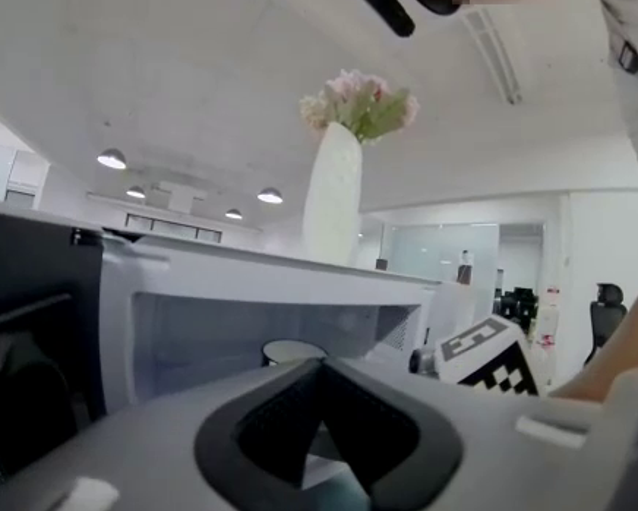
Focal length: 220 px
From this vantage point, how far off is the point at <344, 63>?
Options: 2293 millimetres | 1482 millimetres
2293 millimetres
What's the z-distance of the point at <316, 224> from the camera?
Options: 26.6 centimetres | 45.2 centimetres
26.6 centimetres
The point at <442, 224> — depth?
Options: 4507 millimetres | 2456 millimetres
4507 millimetres
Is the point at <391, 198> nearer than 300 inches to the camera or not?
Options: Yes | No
Yes
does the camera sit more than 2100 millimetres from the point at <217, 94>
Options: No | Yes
Yes
